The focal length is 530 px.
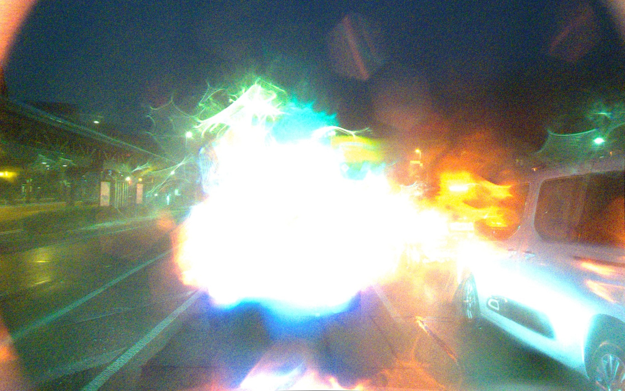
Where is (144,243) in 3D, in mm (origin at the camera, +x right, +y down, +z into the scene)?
(-5340, 1505, 16165)

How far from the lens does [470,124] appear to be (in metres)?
38.1

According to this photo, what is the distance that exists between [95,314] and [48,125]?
18773mm

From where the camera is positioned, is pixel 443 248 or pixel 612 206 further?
pixel 443 248

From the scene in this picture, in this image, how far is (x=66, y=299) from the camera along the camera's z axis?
7.43m

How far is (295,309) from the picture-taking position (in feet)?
17.8

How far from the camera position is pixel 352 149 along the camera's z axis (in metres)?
49.9

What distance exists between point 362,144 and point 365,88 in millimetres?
4938

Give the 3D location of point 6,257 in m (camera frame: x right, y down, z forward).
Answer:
(-7.38, 1.48, 12.49)

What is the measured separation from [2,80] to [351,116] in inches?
1260

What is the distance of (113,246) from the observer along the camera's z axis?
15.0 meters

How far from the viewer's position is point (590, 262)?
371 centimetres

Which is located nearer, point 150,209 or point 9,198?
point 150,209

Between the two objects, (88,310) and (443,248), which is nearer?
(88,310)

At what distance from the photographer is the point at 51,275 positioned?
31.6ft

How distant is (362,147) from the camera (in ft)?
164

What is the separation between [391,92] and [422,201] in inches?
1593

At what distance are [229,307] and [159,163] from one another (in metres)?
52.0

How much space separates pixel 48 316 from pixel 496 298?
536 cm

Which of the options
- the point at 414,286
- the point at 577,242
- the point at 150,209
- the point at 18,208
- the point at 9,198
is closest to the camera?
the point at 577,242

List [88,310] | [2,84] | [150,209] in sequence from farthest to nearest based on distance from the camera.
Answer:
[150,209], [2,84], [88,310]

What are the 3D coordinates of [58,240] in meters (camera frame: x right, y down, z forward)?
(-8.03, 1.43, 16.31)

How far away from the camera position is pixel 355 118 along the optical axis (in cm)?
4972
